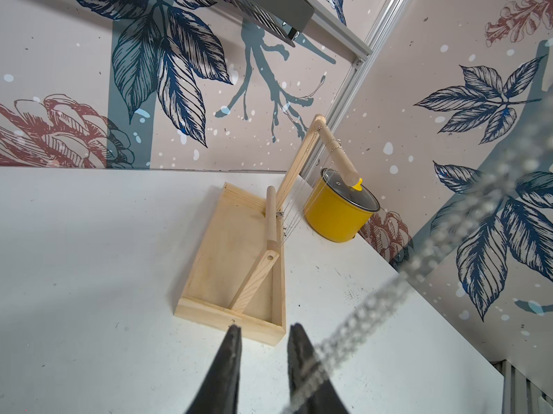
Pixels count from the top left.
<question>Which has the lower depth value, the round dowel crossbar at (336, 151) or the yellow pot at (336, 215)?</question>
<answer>the round dowel crossbar</answer>
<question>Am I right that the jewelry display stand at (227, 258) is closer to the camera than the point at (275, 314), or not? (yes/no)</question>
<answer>no</answer>
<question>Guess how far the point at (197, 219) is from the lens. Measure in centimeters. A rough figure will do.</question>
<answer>46 cm</answer>
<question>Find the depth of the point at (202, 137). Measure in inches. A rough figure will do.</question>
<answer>23 in</answer>
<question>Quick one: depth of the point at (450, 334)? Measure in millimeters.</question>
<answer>556 mm</answer>
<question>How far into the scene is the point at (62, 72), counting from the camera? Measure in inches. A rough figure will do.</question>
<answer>14 in</answer>
